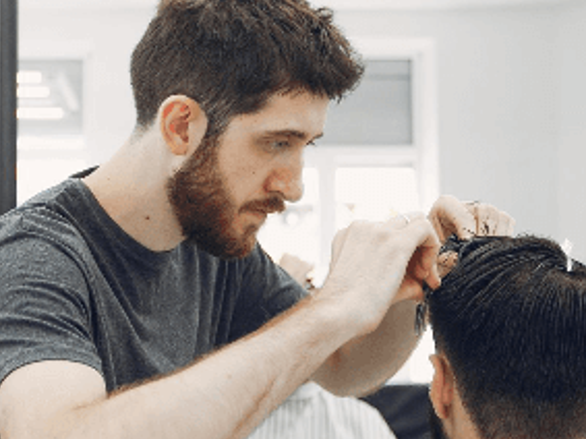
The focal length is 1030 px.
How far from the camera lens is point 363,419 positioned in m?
2.23

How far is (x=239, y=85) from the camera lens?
124 cm

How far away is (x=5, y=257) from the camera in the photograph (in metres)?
1.12

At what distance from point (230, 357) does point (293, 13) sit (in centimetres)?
50

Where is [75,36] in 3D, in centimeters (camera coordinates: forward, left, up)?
(217, 47, 39)

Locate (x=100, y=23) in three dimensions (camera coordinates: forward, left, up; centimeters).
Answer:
(218, 41, 42)

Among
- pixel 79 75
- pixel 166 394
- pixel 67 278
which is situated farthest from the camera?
pixel 79 75

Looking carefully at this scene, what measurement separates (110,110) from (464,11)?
2.61 feet

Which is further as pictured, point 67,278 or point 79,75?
point 79,75

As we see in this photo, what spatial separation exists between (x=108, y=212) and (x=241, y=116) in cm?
21

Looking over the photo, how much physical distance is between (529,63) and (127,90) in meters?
0.86

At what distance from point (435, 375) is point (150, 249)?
400 mm

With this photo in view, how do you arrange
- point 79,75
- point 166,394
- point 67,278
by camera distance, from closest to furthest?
point 166,394 → point 67,278 → point 79,75

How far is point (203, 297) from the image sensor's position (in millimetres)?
1504

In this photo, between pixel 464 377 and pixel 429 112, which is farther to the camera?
pixel 429 112

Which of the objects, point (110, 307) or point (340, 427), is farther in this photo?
point (340, 427)

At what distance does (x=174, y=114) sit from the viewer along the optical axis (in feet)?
4.09

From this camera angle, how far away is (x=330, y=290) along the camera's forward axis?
1.08 meters

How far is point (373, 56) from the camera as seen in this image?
2.27m

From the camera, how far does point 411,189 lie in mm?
2267

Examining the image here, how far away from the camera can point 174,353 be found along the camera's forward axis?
1378mm

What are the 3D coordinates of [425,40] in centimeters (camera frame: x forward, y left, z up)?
(228, -28, 39)

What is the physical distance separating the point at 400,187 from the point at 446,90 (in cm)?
23
